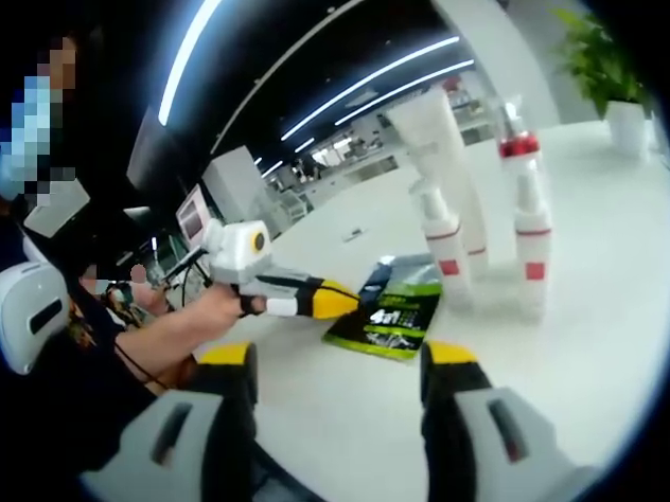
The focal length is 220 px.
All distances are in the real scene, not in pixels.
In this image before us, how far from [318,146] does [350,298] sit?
550.8 cm

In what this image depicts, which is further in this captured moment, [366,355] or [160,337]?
[160,337]

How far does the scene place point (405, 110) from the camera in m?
0.159

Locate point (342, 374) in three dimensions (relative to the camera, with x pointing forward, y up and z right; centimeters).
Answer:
(19.0, -11.9, 0.7)

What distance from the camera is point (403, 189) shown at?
0.665 m

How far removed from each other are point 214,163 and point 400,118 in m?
5.270

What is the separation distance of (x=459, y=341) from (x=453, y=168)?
0.146 meters

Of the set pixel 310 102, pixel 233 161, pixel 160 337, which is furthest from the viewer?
pixel 233 161

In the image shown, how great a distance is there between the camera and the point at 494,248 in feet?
0.731

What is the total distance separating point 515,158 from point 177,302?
2.396 m

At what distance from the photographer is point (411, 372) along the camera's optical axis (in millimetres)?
156

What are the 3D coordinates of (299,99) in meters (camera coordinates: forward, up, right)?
(3.752, 3.114, -0.732)

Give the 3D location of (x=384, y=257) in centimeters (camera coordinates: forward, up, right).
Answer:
(34.7, -1.1, 7.8)

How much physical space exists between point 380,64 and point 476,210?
4.744m

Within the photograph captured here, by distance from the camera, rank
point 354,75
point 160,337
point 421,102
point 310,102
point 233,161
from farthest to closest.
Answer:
1. point 233,161
2. point 310,102
3. point 354,75
4. point 160,337
5. point 421,102

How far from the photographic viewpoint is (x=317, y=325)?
28.2 centimetres

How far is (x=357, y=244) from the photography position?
0.461 meters

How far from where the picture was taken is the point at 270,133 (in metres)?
4.887

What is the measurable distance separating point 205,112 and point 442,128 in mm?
3968

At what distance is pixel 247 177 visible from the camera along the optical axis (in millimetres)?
4707

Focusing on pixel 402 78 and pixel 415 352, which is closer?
pixel 415 352

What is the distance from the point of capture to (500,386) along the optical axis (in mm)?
99
